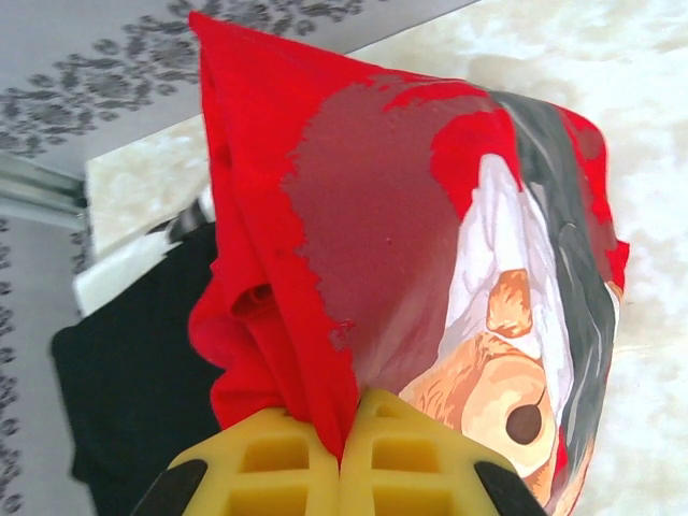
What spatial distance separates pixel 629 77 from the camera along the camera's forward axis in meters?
0.262

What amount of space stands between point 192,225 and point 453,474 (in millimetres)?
287

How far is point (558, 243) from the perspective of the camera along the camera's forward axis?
17.4cm

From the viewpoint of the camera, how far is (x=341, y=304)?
7.6cm

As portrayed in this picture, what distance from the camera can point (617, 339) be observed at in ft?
0.818

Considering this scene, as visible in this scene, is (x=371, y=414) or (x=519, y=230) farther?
(x=519, y=230)

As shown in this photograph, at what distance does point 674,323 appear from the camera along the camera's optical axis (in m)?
0.241

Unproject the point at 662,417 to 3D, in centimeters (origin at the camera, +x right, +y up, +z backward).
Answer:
(18.5, -8.9, -23.8)

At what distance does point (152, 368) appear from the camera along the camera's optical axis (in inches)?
11.23

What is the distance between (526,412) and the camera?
14.4 centimetres

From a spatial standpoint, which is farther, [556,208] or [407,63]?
[407,63]

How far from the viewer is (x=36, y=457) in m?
0.356

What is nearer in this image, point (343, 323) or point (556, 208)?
point (343, 323)

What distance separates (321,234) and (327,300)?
14mm

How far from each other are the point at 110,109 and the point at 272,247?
13.36 inches

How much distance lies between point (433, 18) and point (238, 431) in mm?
325

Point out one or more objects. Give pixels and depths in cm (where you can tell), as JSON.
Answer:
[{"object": "red t-shirt", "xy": [366, 204]}, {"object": "black t-shirt", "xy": [114, 398], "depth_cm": 29.1}]

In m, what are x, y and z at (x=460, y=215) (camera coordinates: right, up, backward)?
(0.036, 0.014, -0.125)
